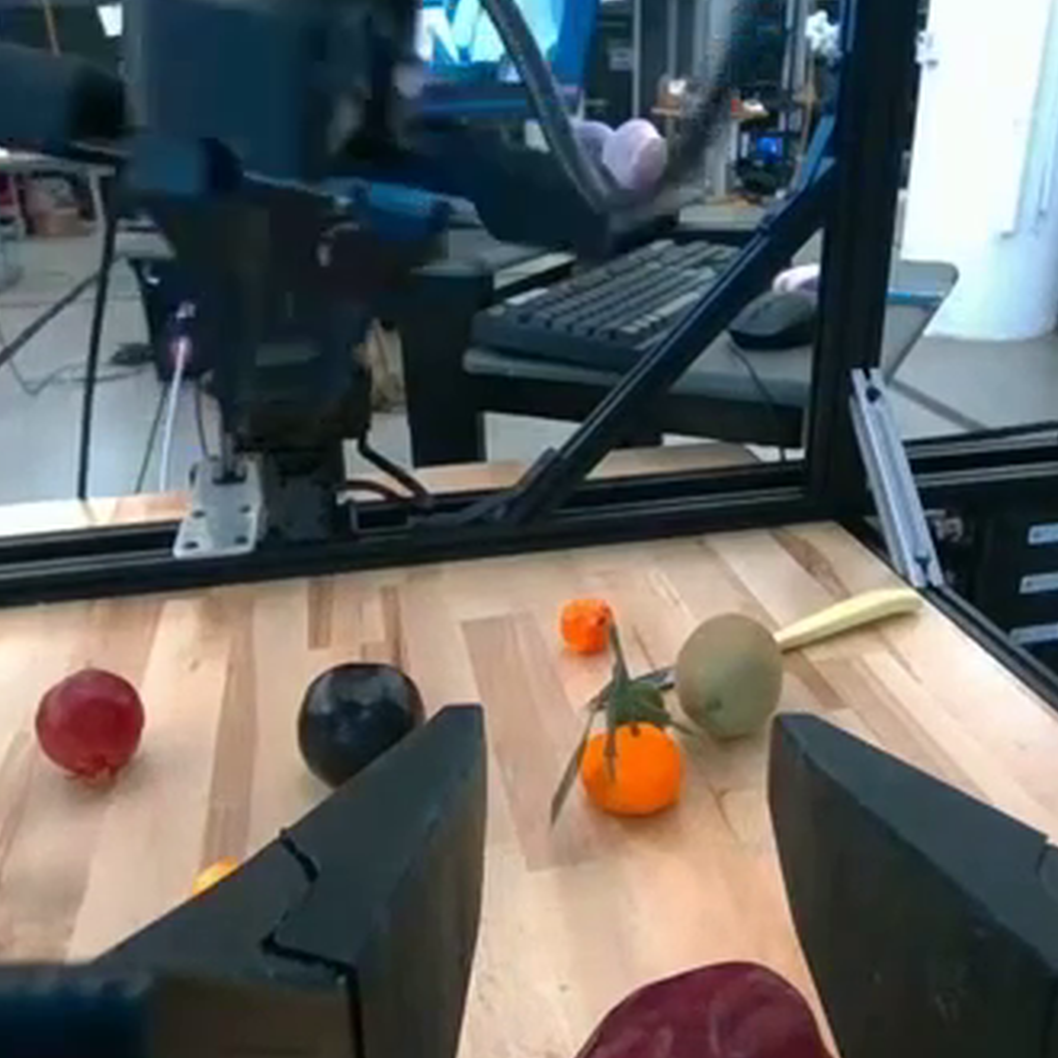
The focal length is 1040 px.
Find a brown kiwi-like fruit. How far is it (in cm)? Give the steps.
Position in the image: (729, 662)
Edge pixels: (729, 617), (729, 735)
Size in the image = 735 - 617 = 118 px
Real size ≈ 5.7 cm
Distance = focal length * real size / size in the image = 1040 * 5.7 / 118 = 50.2 cm
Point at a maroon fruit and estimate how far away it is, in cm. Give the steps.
Position in the image: (88, 719)
Edge pixels: (89, 671), (89, 777)
Size in the image = 777 - 671 = 106 px
Real size ≈ 4.8 cm
Distance = focal length * real size / size in the image = 1040 * 4.8 / 106 = 47.1 cm
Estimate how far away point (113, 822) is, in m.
0.453
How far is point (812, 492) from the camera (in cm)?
72.5
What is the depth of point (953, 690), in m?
0.526
